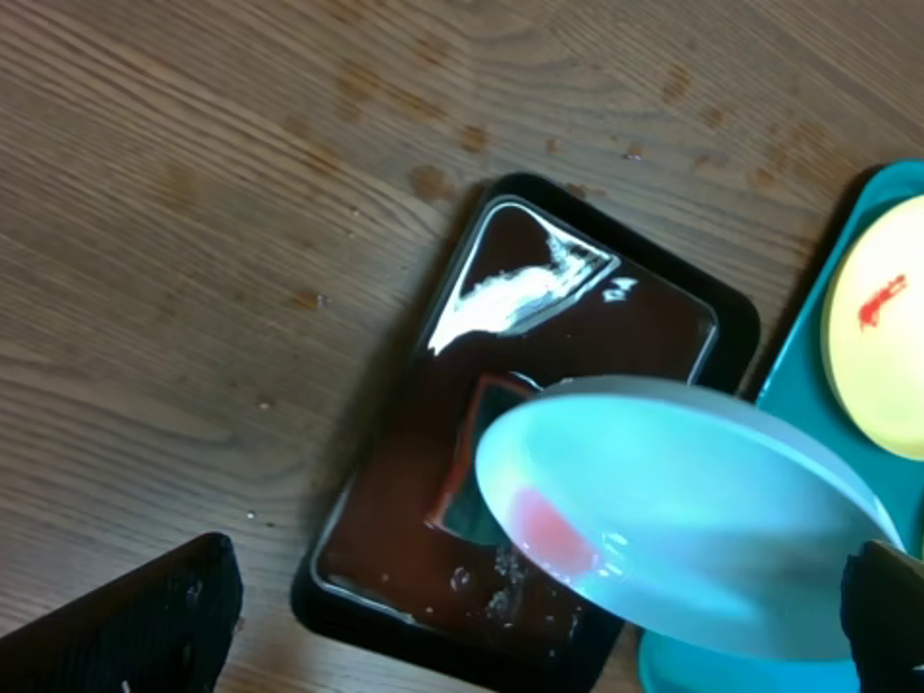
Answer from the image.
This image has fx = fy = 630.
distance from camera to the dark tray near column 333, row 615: 35 cm
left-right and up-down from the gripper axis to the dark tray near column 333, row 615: 12 cm to the left and 22 cm down
